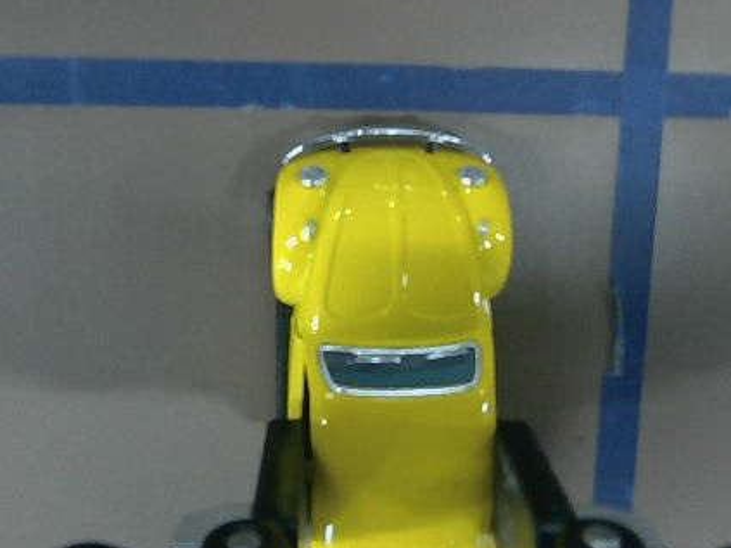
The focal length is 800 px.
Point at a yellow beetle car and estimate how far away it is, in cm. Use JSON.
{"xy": [393, 230], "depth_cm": 14.1}
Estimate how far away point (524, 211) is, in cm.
17.5
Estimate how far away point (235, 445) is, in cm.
17.7
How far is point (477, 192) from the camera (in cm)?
14.6
